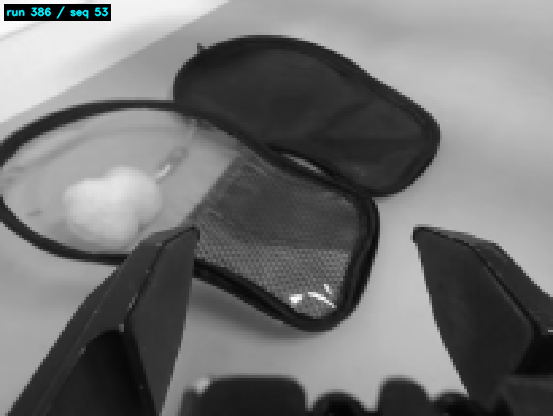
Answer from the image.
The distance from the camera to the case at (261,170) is 0.240 metres.
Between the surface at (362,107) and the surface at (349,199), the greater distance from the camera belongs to the surface at (362,107).
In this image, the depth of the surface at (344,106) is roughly 0.309 metres.
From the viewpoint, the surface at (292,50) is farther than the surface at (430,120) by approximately 0.060 metres.
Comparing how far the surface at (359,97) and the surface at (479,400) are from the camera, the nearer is the surface at (479,400).
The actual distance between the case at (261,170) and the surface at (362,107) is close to 0.126 metres.
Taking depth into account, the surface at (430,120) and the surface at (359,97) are 0.064 metres apart.
